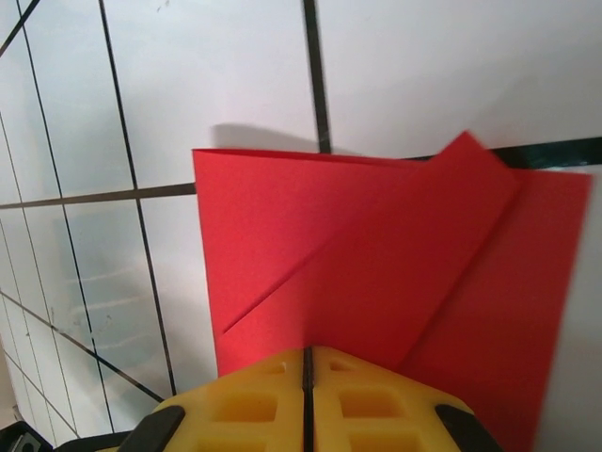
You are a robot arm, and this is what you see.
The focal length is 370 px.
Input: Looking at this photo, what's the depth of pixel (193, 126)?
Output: approximately 0.117 m
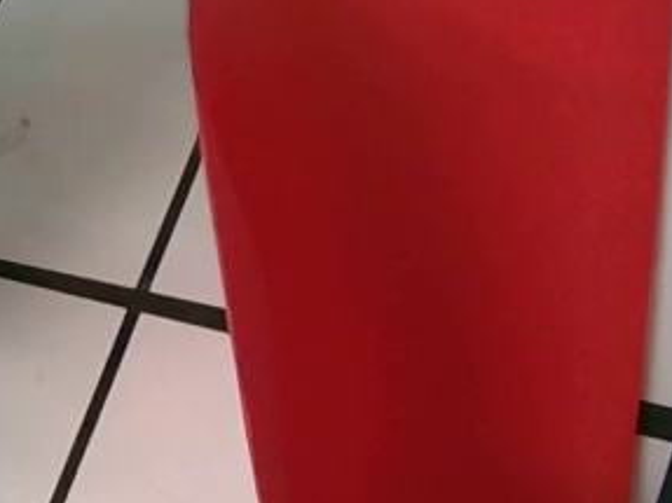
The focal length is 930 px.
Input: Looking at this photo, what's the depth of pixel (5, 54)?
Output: approximately 0.233 m
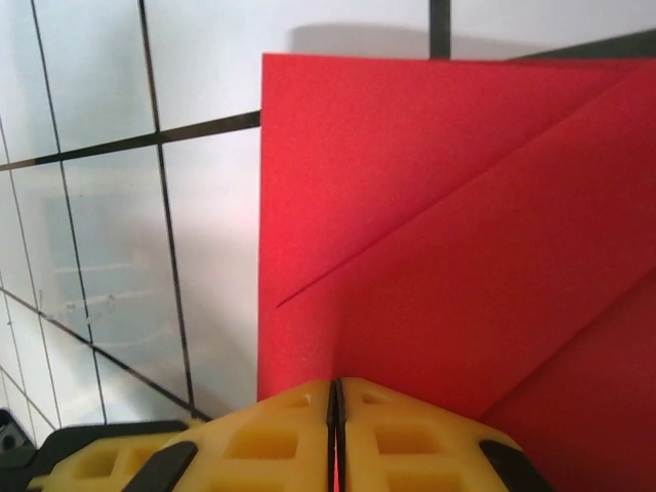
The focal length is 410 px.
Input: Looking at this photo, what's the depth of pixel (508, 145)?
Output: approximately 0.061 m
